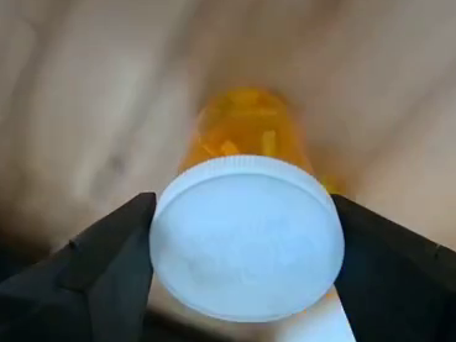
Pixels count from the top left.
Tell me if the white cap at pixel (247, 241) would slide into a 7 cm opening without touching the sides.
Yes

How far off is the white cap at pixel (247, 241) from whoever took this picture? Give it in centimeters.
8.9 cm

